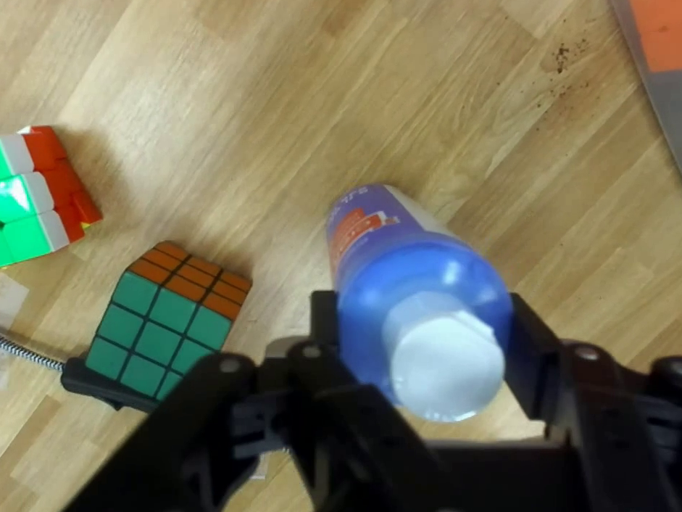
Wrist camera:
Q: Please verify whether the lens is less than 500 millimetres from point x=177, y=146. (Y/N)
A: Y
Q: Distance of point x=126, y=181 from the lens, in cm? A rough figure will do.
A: Depth: 28 centimetres.
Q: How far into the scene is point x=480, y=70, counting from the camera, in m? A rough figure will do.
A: Maybe 0.27 metres.
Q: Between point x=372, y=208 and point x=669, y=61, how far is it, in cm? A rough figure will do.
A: Close to 15 centimetres.
